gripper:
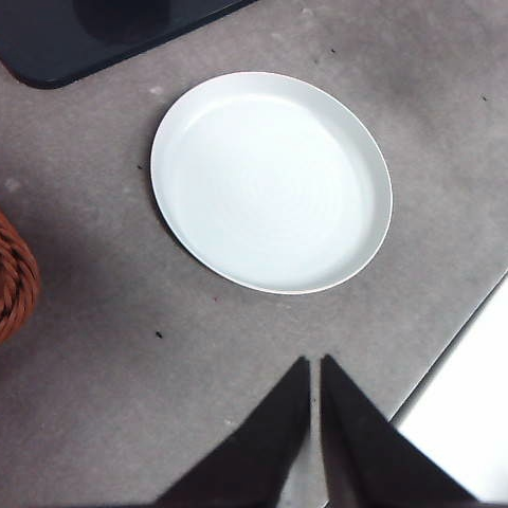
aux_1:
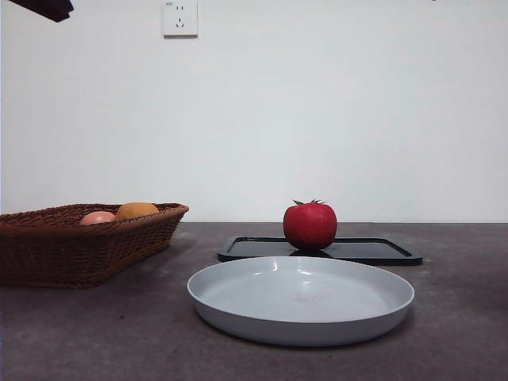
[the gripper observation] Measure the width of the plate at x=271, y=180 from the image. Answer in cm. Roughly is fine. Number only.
19
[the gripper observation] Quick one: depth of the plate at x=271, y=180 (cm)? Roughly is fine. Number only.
37
